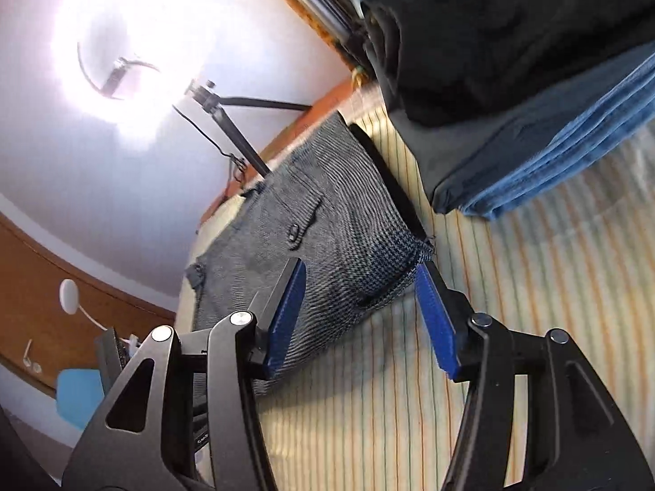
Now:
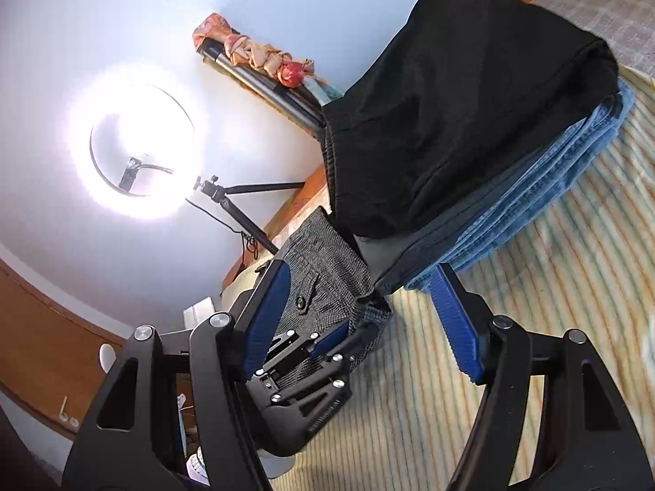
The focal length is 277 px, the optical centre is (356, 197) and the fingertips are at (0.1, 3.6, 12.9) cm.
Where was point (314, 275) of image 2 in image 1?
[316, 197]
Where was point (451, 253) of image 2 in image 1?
[540, 159]
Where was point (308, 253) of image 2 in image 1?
[312, 170]
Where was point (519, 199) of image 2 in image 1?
[616, 109]
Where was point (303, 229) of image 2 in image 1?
[311, 139]
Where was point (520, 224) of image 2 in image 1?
[619, 137]
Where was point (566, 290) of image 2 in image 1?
out of view
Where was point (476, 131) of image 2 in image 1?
[579, 11]
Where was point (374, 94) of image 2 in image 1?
out of view
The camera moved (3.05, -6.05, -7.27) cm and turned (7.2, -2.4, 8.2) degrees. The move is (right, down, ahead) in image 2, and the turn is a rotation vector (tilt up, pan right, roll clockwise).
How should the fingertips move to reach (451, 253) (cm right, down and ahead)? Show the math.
In image 1: (540, 159)
Lens distortion: too large to triangulate
Depth ≈ 19.5 cm
Right of the camera ≈ 7.1 cm
Down from the camera ≈ 4.2 cm
From the fingertips = (right, down, depth) - fingertips = (7.1, 4.2, 19.5) - (0.1, 3.6, 12.9) = (7.0, 0.6, 6.6) cm
Between the fingers? no
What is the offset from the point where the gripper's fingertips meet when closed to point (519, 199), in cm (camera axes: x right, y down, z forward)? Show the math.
In image 1: (616, 109)
Lens distortion: too large to triangulate
Depth ≈ 16.7 cm
Right of the camera ≈ 11.3 cm
Down from the camera ≈ 0.1 cm
From the fingertips = (right, down, depth) - fingertips = (11.3, 0.1, 16.7) - (0.1, 3.6, 12.9) = (11.2, -3.5, 3.8) cm
Between the fingers? no
